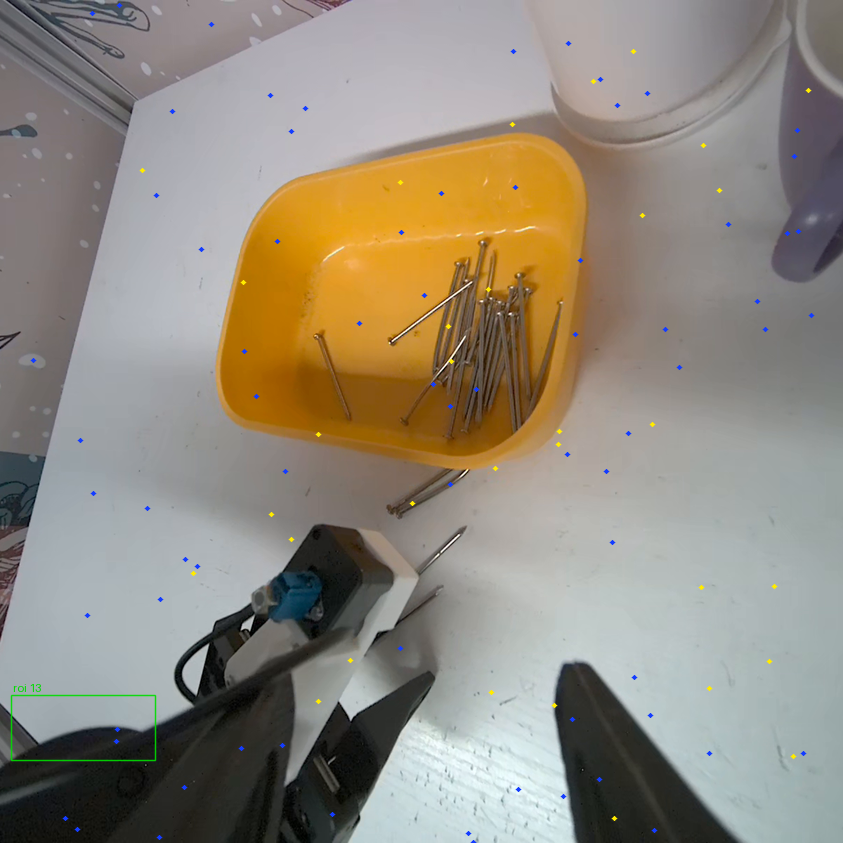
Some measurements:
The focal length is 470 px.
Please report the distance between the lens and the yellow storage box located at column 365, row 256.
36.5 cm
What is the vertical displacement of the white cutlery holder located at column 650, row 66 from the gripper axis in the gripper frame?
12.6 cm up
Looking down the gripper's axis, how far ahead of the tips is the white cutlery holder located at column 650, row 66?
20.7 cm
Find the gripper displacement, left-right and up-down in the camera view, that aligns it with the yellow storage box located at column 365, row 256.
4.6 cm to the left, 2.8 cm up
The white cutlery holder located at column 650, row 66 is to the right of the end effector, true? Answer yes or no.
yes
